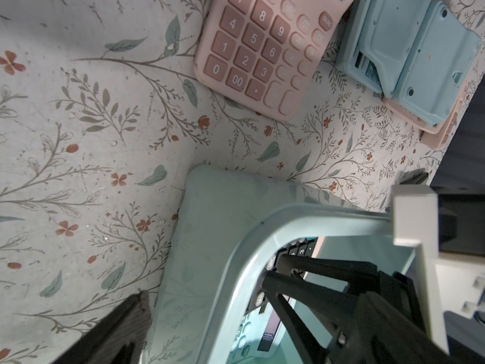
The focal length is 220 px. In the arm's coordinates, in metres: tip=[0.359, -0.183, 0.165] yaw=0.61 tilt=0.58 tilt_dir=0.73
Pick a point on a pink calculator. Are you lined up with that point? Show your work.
Pink calculator: pixel (262, 43)
Where the gripper would land: (247, 301)
Offset right in the image: about 0.093 m
Offset up in the image: about 0.110 m
Image right, in the arm's axes = (cos(yaw), sin(yaw)) = (cos(0.61), sin(0.61)) = (0.820, 0.573)
Image up, in the arm's axes = (-sin(yaw), cos(yaw)) = (-0.573, 0.820)
Move = offset right * image right + offset up * image up = 0.093 * (0.820, 0.573) + 0.110 * (-0.573, 0.820) = (0.013, 0.143) m
Goal = tip + move = (0.359, -0.183) + (0.013, 0.143) = (0.372, -0.040) m
Distance to move = sqrt(0.013^2 + 0.143^2) = 0.144 m
Lined up (within 0.02 m)? 0.144 >= 0.02, so no
